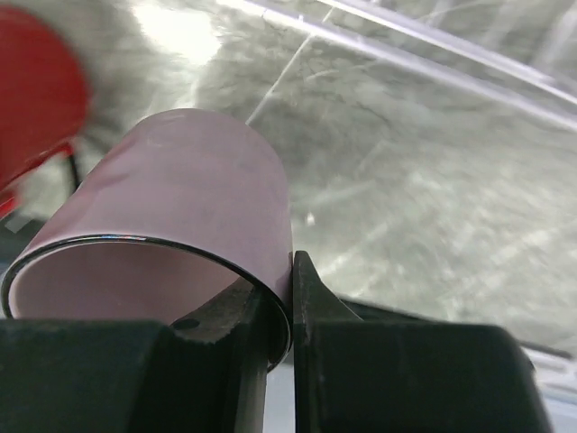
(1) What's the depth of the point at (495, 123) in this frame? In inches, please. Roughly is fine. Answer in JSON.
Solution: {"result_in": 8}
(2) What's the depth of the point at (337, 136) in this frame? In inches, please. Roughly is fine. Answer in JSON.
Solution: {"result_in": 9}
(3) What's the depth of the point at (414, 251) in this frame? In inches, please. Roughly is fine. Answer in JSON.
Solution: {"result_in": 11}
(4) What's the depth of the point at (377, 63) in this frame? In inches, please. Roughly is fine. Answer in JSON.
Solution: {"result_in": 8}
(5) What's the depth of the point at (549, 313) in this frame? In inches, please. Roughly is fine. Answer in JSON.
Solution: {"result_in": 12}
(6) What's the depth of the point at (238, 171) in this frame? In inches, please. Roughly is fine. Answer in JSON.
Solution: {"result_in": 5}
